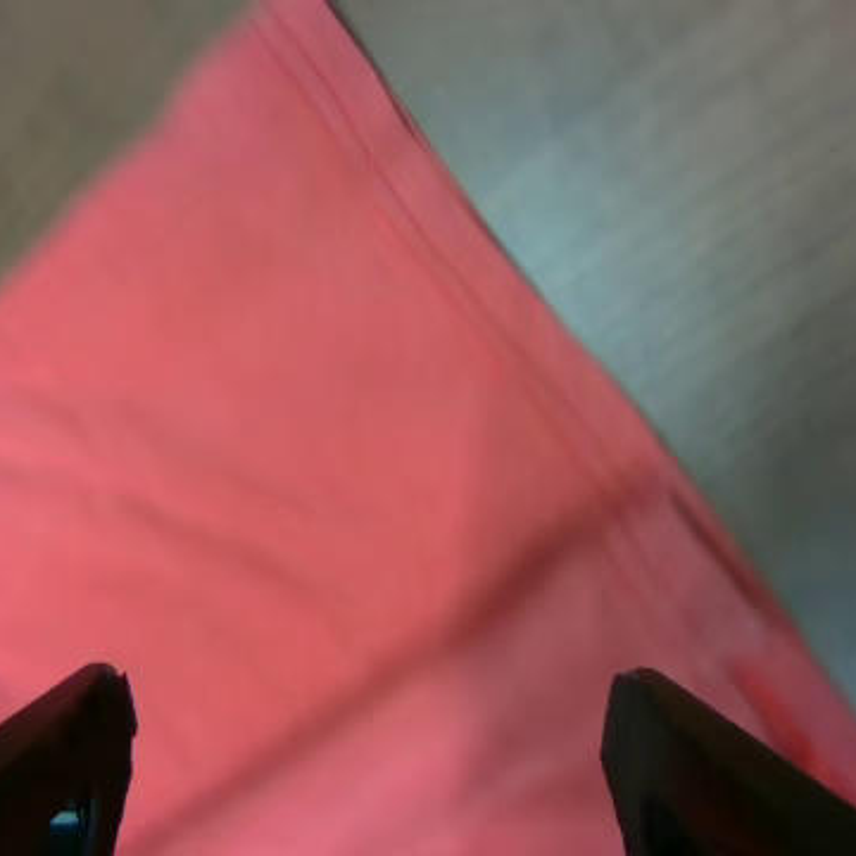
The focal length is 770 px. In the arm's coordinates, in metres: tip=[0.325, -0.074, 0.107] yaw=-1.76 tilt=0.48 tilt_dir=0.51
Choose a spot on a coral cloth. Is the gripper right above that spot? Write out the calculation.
Coral cloth: pixel (265, 471)
Going straight down, the gripper lands at: (507, 529)
Offset right in the picture ≈ -0.071 m
Offset up in the picture ≈ 0.012 m
Picture right, in the arm's axes = (cos(yaw), sin(yaw)) = (cos(-1.76), sin(-1.76)) = (-0.188, -0.982)
Picture up, in the arm's axes = (-sin(yaw), cos(yaw)) = (0.982, -0.188)
Move = offset right · picture right + offset up · picture up = -0.071 · (-0.188, -0.982) + 0.012 · (0.982, -0.188) = (0.025, 0.067) m
Target = tip + move = (0.325, -0.074) + (0.025, 0.067) = (0.350, -0.007) m
Length of the move = √(0.025² + 0.067²) = 0.072 m
Lined up (within 0.02 m)? 0.072 ≥ 0.02, so no
